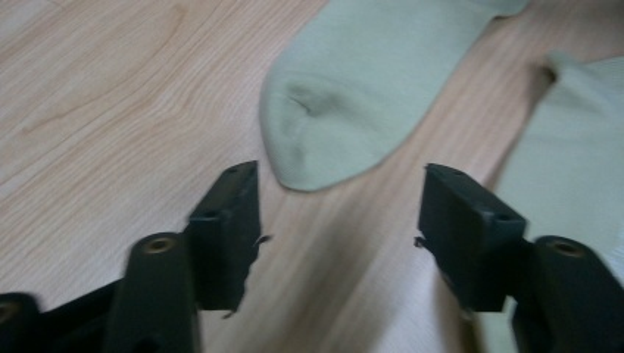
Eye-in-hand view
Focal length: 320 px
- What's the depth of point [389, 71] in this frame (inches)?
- About 6.4 inches.
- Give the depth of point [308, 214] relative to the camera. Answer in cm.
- About 13.5 centimetres.
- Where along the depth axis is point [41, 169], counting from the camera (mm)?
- About 138 millimetres.
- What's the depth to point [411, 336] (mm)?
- About 120 millimetres.
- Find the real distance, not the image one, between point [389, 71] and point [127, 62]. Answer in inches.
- About 5.2 inches.
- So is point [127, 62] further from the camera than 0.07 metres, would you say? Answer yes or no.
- Yes.
